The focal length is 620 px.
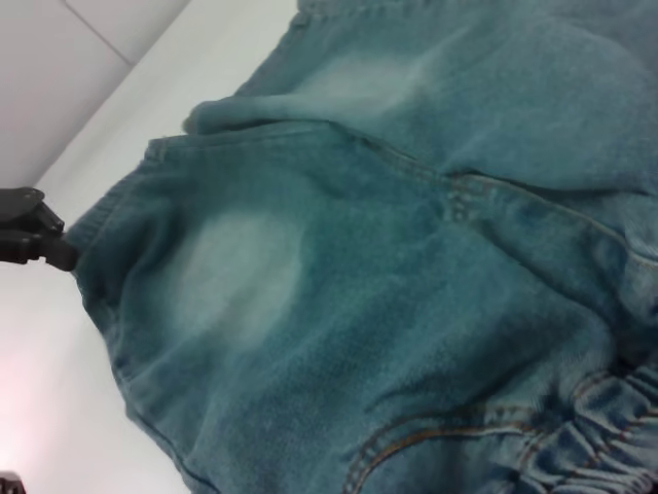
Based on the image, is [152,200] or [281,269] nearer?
[281,269]

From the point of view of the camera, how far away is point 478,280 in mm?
278

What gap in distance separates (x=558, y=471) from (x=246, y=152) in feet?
1.08

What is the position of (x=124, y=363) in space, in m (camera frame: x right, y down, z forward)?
(-0.139, 0.076, 0.415)

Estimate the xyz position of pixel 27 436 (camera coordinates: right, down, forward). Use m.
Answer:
(-0.222, 0.135, 0.452)

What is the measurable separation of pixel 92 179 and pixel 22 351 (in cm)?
21.6

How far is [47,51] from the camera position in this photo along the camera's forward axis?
78.0 cm

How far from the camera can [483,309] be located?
26.6 centimetres

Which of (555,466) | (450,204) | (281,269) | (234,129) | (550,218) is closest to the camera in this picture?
(555,466)

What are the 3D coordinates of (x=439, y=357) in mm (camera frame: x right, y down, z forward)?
(44, 46, 266)

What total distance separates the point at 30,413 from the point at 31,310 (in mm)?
135

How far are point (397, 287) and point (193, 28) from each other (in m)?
0.59

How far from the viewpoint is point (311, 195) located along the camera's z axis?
39.8 centimetres

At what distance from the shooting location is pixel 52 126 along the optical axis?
812mm

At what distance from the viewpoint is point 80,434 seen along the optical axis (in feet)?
1.36

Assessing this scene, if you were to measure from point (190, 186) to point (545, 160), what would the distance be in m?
0.30

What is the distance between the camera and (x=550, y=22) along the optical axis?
34.9 cm

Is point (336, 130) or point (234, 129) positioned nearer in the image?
point (336, 130)

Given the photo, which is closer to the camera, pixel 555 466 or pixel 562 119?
pixel 555 466

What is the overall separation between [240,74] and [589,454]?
49.1cm

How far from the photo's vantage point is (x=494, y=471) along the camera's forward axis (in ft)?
0.72

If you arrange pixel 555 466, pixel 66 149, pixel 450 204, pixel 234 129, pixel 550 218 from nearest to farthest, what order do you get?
1. pixel 555 466
2. pixel 550 218
3. pixel 450 204
4. pixel 234 129
5. pixel 66 149

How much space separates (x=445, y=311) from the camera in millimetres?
280
